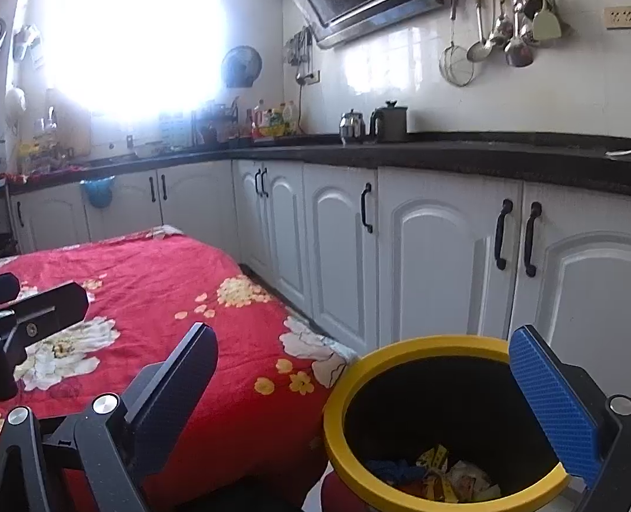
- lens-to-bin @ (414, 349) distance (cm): 43
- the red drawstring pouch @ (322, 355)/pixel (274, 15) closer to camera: not in frame
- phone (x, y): phone not found
